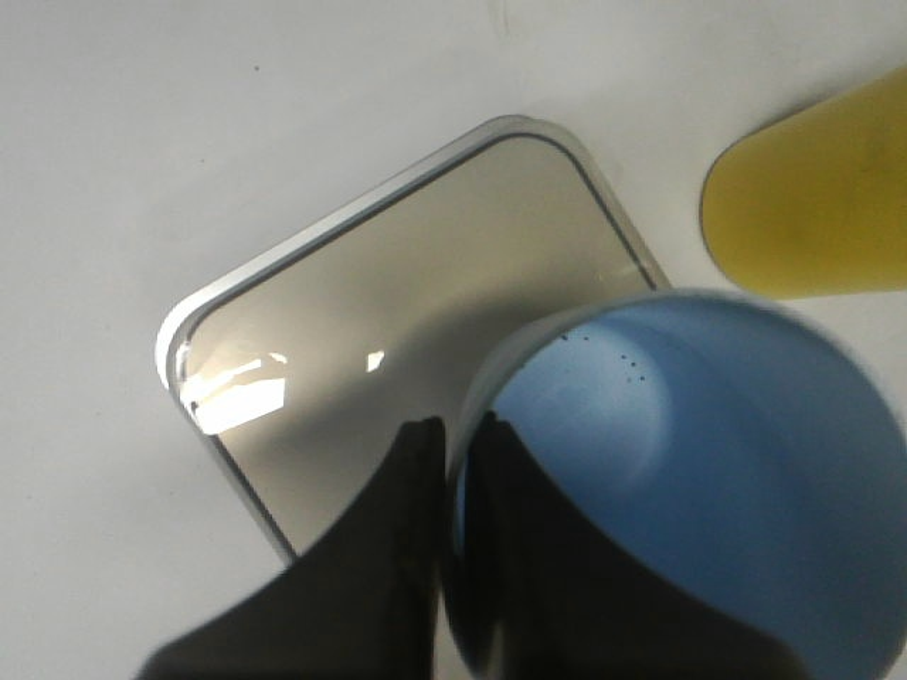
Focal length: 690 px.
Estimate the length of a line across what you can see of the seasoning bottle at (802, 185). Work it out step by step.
Physical size ≈ 6.1 cm
Edges: (802, 109), (802, 298)
Size in pixels = 298 - 109 = 189 px
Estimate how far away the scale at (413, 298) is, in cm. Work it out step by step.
Physical size ≈ 14.0 cm
Edges: (208, 450), (601, 177)
Size in pixels = sqrt((601 - 208)^2 + (450 - 177)^2) = 479 px
Distance from the camera = focal length * physical size / size in pixels = 690 * 14.0 / 479 = 20.2 cm
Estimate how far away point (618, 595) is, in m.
0.07
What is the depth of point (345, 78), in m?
0.24
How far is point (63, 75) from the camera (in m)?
0.22
